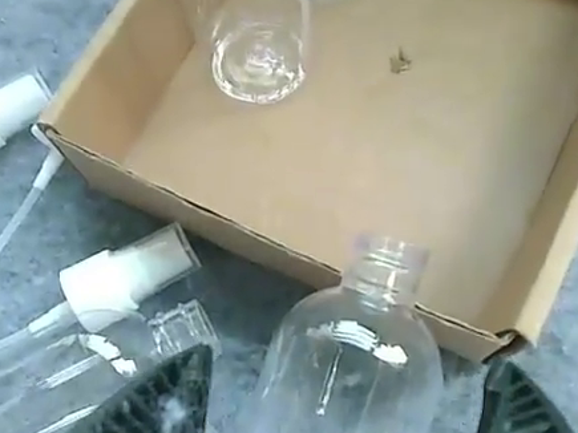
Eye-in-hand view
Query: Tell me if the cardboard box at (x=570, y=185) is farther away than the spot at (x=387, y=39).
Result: No.
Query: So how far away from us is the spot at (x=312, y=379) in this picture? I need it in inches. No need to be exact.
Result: 5 in.
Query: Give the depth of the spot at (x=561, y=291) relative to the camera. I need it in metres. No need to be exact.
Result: 0.19 m.
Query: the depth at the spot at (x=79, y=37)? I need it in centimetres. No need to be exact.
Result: 25 cm.
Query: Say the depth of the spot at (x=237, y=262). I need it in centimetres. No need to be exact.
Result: 20 cm.
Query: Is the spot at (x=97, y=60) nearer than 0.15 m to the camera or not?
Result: No.
